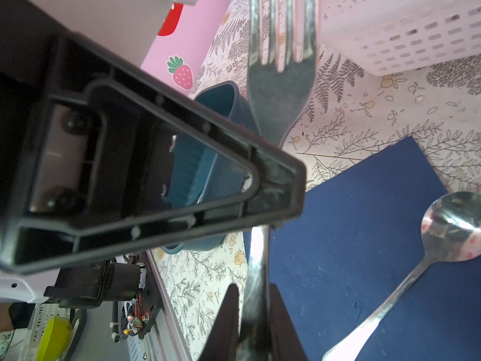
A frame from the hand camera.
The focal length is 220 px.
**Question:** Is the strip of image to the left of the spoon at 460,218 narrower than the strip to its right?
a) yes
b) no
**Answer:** b

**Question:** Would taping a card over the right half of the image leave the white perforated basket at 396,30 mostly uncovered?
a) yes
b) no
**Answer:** b

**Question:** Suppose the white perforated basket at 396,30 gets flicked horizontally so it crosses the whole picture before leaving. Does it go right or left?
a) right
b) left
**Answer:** b

